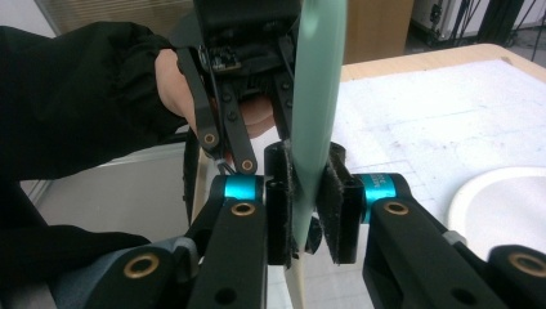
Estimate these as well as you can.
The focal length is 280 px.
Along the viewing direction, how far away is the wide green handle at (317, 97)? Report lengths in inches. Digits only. 2.9
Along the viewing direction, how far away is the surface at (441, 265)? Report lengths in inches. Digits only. 1.9
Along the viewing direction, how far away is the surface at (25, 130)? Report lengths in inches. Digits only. 10.3
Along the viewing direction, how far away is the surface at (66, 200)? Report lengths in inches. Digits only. 50.0
